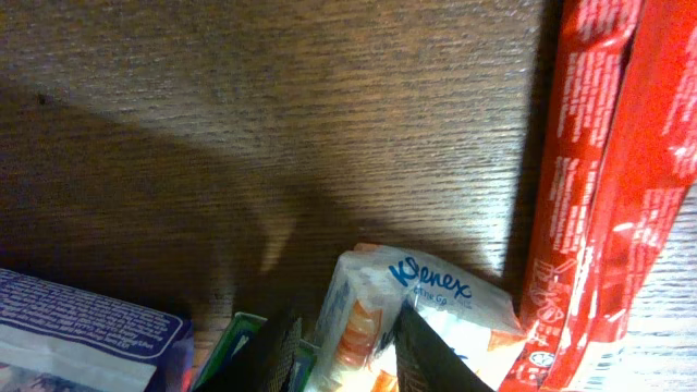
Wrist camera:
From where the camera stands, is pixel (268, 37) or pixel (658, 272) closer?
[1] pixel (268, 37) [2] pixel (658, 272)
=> 1
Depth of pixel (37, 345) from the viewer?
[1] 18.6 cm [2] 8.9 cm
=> 2
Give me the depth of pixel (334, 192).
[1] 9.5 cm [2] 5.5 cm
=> 1
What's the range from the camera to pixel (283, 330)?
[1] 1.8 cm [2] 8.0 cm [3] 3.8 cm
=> 2
